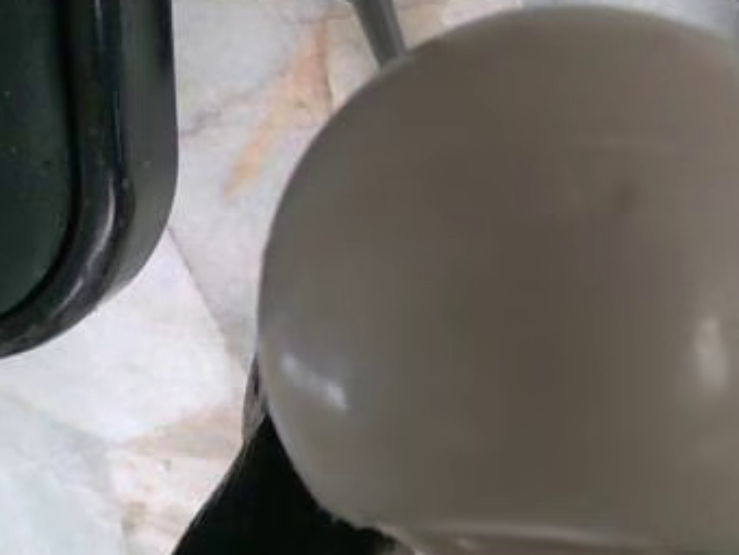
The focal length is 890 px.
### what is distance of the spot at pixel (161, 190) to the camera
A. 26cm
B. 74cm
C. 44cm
A.

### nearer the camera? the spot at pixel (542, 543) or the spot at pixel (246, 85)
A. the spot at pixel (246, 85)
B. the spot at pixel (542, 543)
B.

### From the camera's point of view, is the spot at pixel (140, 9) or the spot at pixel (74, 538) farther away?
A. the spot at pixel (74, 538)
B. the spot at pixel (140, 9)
A.

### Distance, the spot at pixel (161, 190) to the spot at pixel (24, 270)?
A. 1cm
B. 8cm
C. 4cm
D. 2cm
C.

